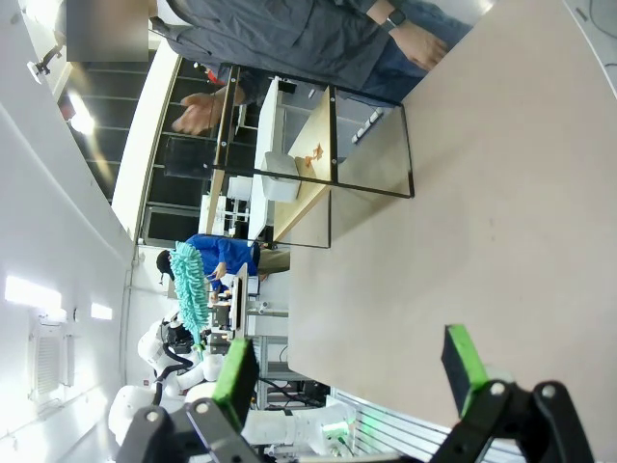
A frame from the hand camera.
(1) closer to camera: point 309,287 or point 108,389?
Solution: Point 309,287
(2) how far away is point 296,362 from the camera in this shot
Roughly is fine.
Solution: 116 centimeters
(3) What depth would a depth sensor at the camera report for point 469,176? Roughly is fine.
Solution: 47 centimeters
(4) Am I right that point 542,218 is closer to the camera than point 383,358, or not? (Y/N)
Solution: Y
